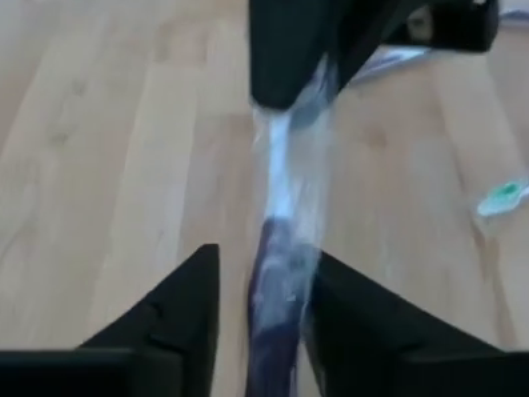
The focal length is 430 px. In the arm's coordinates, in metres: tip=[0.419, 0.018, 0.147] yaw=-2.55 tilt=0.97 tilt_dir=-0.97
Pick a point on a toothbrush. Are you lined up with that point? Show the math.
Toothbrush: at (513, 192)
Spot straight below the gripper: (238, 380)
Error right in the picture ≈ 0.184 m
Error up in the picture ≈ 0.111 m
Picture right, in the arm's axes = (cos(yaw), sin(yaw)) = (cos(-2.55), sin(-2.55)) = (-0.830, -0.558)
Picture up, in the arm's axes = (-sin(yaw), cos(yaw)) = (0.558, -0.830)
Move = error right × picture right + error up × picture up = 0.184 × (-0.830, -0.558) + 0.111 × (0.558, -0.830) = (-0.091, -0.195) m
Target = tip + move = (0.419, 0.018) + (-0.091, -0.195) = (0.328, -0.177) m
Distance to move = √((-0.091)² + (-0.195)²) = 0.215 m
Lined up (within 0.02 m)? 0.215 ≥ 0.02, so no
